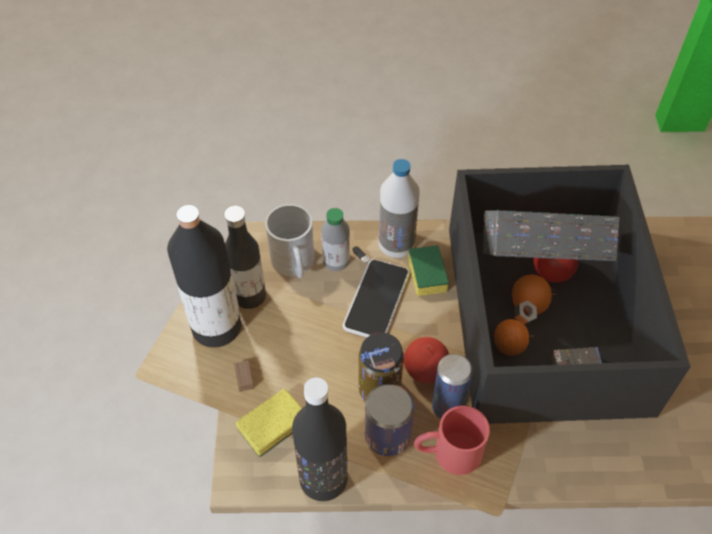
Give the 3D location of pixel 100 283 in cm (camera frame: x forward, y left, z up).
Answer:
(241.5, 72.4, -4.7)

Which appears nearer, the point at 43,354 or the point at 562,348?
the point at 562,348

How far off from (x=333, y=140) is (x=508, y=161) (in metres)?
0.560

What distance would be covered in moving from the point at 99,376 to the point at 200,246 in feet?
3.674

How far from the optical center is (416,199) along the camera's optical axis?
1.466 m

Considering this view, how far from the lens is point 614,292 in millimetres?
1530

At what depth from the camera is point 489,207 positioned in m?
1.549

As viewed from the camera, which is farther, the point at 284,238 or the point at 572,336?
the point at 284,238

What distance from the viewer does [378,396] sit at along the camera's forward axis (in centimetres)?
129.2

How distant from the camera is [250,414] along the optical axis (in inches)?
53.75

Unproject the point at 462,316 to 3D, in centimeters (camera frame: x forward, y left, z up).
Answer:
(147.6, -18.4, -8.5)

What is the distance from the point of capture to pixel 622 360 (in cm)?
145.0

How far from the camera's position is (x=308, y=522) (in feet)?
6.615

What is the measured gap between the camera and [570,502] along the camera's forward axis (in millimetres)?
1311

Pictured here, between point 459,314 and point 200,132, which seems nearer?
point 459,314

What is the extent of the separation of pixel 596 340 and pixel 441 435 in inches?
14.56

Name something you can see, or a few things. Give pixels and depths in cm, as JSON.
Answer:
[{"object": "can", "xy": [451, 384], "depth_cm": 128.1}, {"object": "bottle", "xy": [244, 261], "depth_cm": 140.0}]

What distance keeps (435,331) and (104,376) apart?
1114 millimetres
